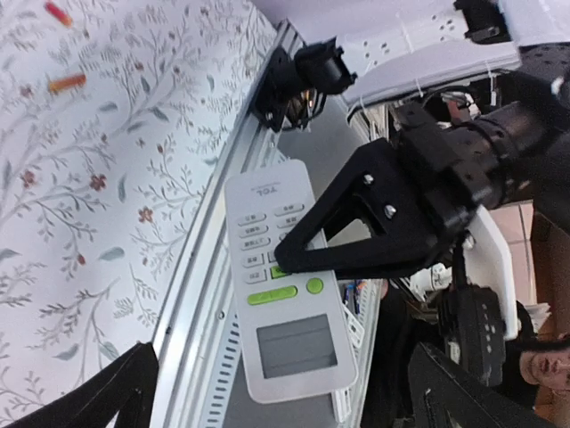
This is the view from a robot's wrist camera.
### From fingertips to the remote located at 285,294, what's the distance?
approximately 6.3 cm

